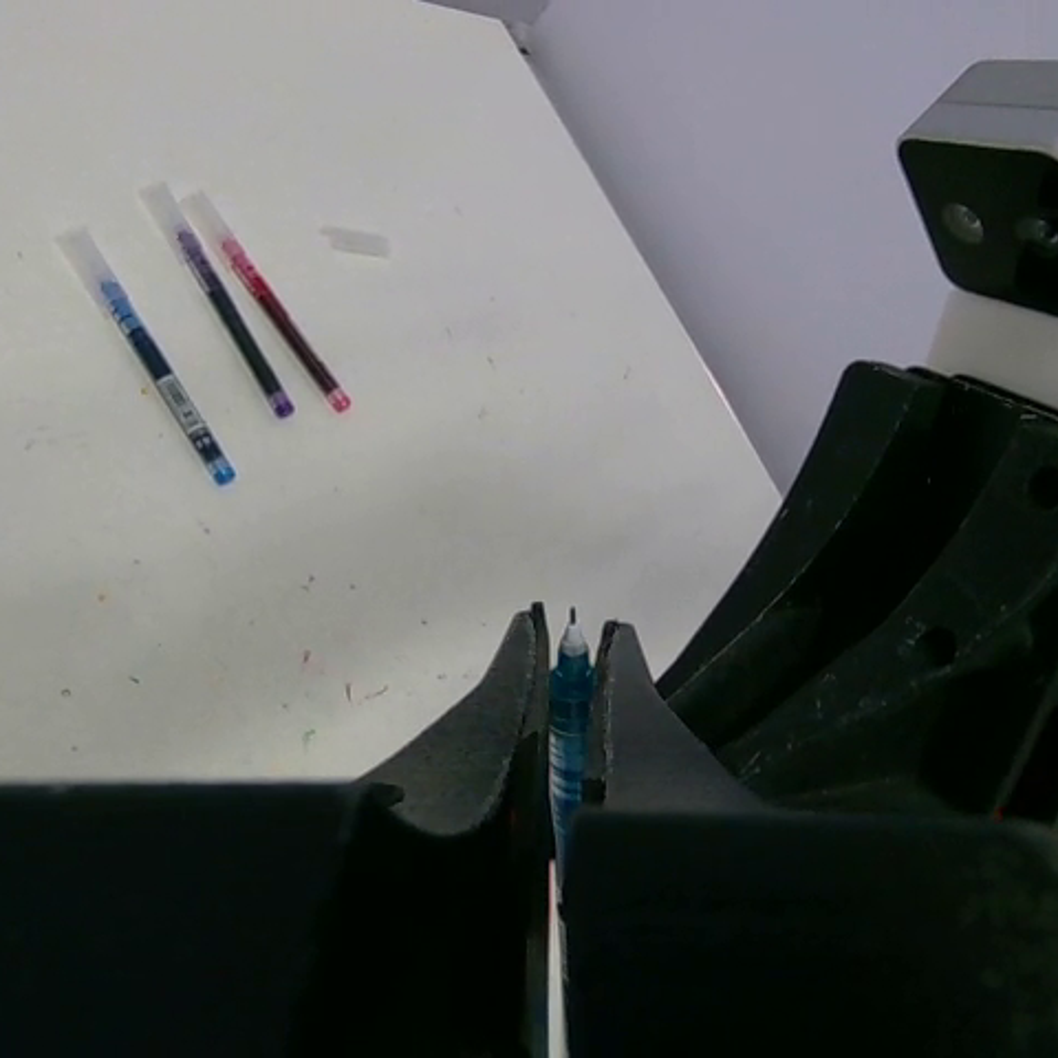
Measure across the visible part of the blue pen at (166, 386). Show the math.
Real span ≈ 14.5 cm
Edges: (71, 235), (228, 482)
Apparent span = √((228 - 71)² + (482 - 235)²) = 293 px
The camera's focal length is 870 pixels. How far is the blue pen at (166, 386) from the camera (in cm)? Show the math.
Distance = focal length · real span / apparent span = 870 · 14.5 / 293 = 43.1 cm
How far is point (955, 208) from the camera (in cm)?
17.4
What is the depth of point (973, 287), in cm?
18.8
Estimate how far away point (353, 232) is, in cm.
55.9
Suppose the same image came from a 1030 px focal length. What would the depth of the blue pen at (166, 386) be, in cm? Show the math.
Distance = focal length · real span / apparent span = 1030 · 14.5 / 293 = 51.0 cm
